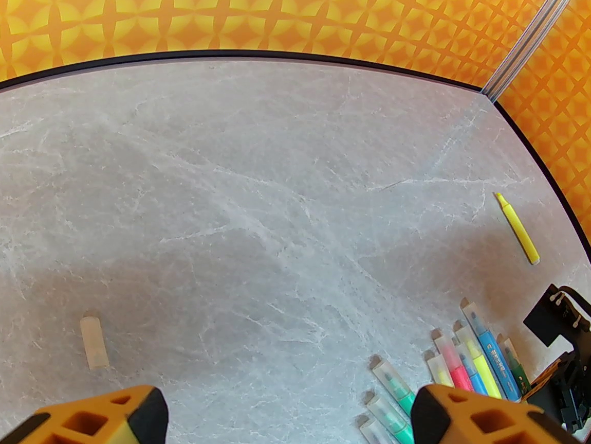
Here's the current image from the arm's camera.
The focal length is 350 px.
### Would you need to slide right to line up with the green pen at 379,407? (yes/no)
yes

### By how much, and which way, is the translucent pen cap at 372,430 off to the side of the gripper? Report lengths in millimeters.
right: 80mm

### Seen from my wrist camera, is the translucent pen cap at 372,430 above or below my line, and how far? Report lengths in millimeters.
down: 160mm

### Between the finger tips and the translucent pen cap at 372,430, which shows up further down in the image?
the translucent pen cap at 372,430

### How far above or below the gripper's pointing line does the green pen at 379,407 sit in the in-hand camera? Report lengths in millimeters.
down: 149mm

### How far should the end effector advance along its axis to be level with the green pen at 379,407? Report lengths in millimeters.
about 84mm

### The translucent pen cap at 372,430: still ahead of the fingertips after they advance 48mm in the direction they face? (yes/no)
yes

